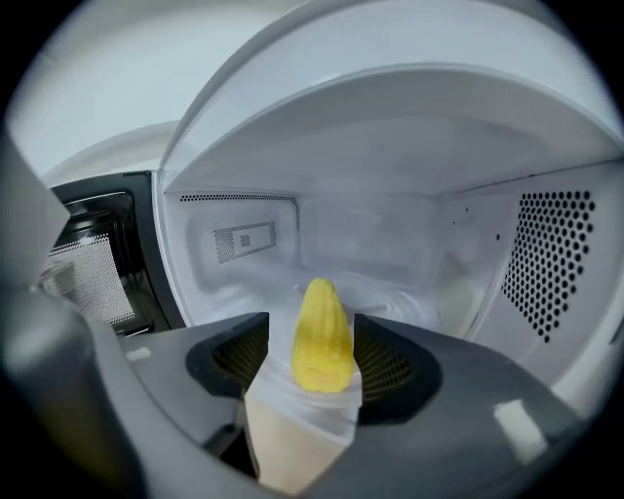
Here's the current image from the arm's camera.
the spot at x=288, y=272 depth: 33.5 centimeters.
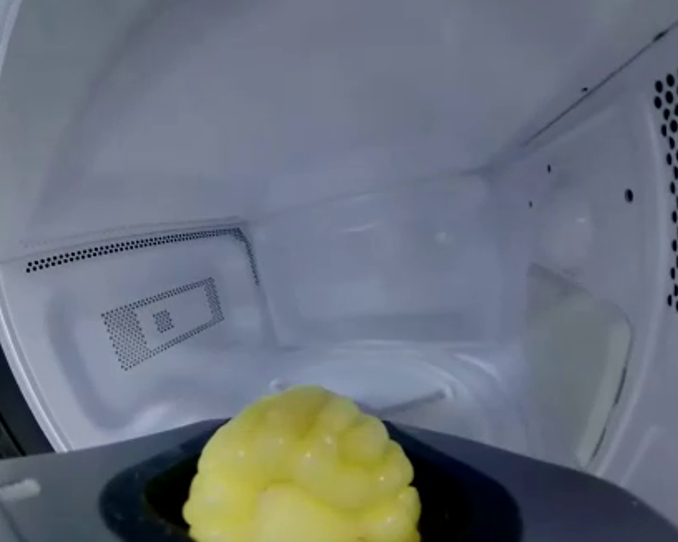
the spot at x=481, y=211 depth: 23.0 centimeters.
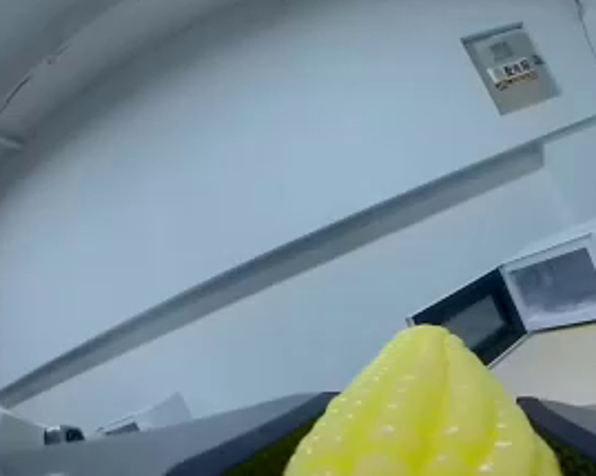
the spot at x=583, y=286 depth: 77.8 centimeters.
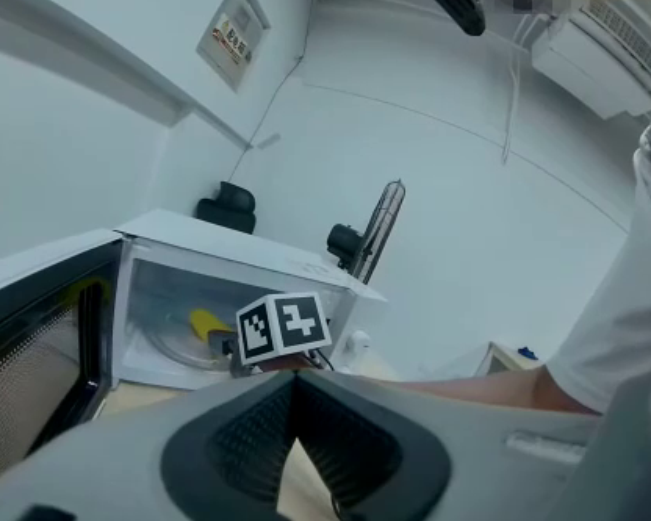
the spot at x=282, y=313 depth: 23.6 centimeters.
